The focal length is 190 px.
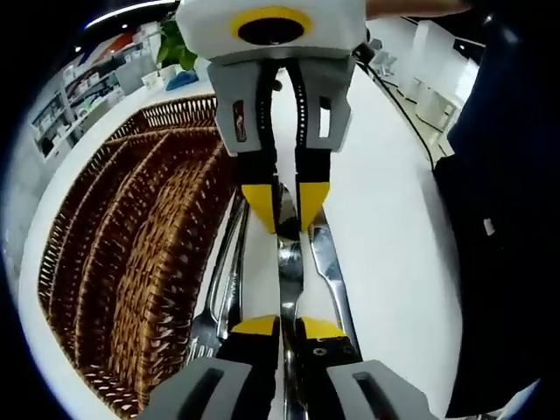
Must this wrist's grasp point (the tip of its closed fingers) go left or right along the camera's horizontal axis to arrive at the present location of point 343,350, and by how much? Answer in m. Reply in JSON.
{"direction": "right", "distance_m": 0.025}

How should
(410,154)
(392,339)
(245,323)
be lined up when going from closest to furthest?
(245,323), (392,339), (410,154)

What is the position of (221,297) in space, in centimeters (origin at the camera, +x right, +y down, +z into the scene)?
(-5.1, 5.1, 12.2)

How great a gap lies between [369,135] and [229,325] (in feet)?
1.003

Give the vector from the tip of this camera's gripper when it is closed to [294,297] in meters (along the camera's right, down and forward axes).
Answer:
(0.005, 0.000, 0.003)

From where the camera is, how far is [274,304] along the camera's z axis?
0.124 meters

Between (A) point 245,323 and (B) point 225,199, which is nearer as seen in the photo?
(A) point 245,323

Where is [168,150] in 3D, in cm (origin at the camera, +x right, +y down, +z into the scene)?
(-13.3, -8.4, 15.5)

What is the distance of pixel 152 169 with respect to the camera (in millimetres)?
140

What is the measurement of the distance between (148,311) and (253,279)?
80 millimetres

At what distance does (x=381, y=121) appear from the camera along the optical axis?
28.7cm

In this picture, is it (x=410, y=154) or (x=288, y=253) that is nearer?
(x=288, y=253)

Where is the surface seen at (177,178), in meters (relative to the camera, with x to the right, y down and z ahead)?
(-0.124, -0.054, 0.168)

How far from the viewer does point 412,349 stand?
0.106m

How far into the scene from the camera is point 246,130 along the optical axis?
99 millimetres

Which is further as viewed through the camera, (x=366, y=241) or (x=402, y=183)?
(x=402, y=183)

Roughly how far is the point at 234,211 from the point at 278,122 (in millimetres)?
169

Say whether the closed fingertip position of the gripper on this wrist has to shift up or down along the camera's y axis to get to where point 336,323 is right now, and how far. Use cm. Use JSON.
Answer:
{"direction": "down", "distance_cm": 1.9}

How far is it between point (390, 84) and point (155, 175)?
4.553 metres

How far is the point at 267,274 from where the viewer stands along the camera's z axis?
0.443 feet

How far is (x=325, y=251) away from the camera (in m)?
0.147

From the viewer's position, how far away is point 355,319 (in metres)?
0.121

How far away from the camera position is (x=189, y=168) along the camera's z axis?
176 mm

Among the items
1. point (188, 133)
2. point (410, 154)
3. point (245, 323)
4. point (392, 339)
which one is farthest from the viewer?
point (410, 154)

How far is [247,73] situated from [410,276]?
0.200 m

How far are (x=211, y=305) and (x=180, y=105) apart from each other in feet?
0.926

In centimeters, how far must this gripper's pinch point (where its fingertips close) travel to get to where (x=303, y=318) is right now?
2.6
